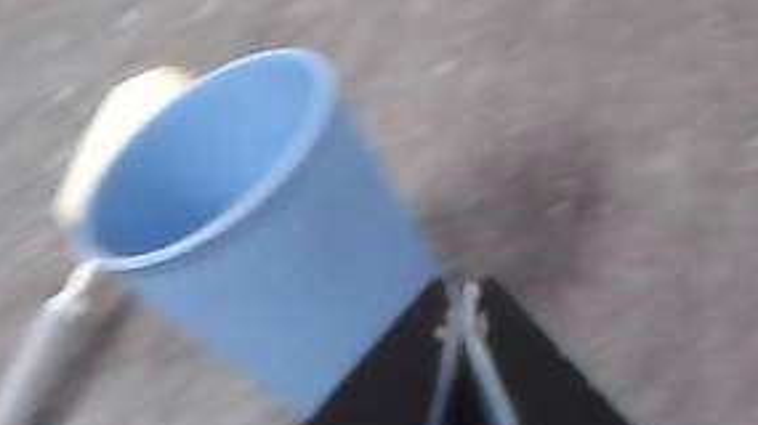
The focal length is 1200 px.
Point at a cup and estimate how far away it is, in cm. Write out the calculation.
Pixel: (243, 213)
Edge pixels: (179, 323), (355, 124)
Size in the image = √((355 - 179)² + (323 - 124)²) = 266 px
Actual size ≈ 6.9 cm
Depth = focal length · actual size / size in the image = 1200 · 6.9 / 266 = 31.1 cm
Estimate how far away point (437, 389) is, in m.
0.103
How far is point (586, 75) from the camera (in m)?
0.454
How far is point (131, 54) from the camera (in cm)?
69.7
